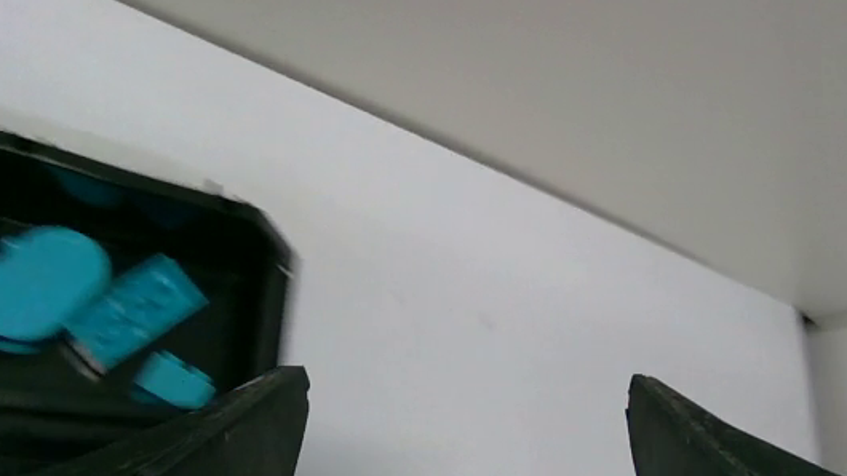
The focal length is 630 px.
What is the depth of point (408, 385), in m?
0.455
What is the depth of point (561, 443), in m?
0.531
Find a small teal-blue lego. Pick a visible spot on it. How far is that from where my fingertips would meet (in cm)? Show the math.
Where the fingertips would meet: at (463, 385), depth ≈ 14.9 cm
Small teal-blue lego: at (154, 297), depth ≈ 34.3 cm
Ahead = object depth − fingertip depth = 34.3 − 14.9 = 19.4 cm
Right of the fingertips ≈ -17.8 cm
Down from the fingertips ≈ -2.6 cm
Total distance = √(ahead² + right² + down²) = √(19.4² + (-17.8)² + (-2.6)²) = 26.5 cm
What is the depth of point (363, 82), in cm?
47.1
